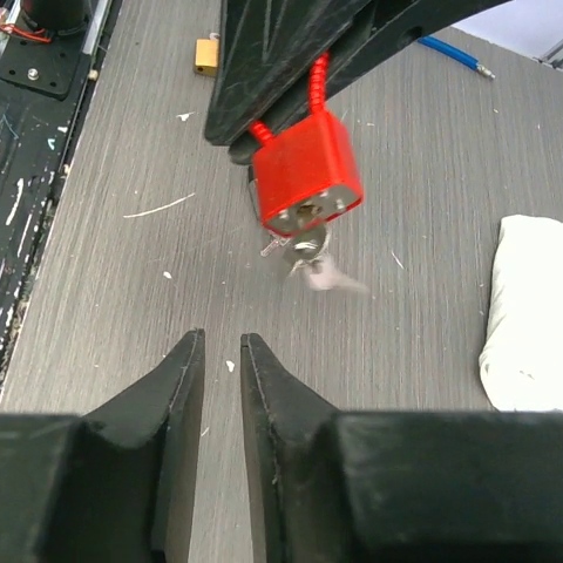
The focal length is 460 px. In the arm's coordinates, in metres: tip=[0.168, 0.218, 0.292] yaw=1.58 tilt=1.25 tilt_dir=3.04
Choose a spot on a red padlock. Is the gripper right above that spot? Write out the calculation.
Red padlock: at (306, 175)
Spot straight below the gripper: (122, 415)
Gap right in the picture ≈ 0.019 m
Gap up in the picture ≈ 0.050 m
Picture right, in the arm's axes = (cos(yaw), sin(yaw)) = (cos(1.58), sin(1.58)) = (-0.009, 1.000)
Picture up, in the arm's axes = (-sin(yaw), cos(yaw)) = (-1.000, -0.009)
Move = gap right × picture right + gap up × picture up = 0.019 × (-0.009, 1.000) + 0.050 × (-1.000, -0.009) = (-0.050, 0.019) m
Target = tip + move = (0.168, 0.218) + (-0.050, 0.019) = (0.118, 0.237) m
Length of the move = √((-0.050)² + 0.019²) = 0.053 m
Lined up (within 0.02 m)? 0.053 ≥ 0.02, so no
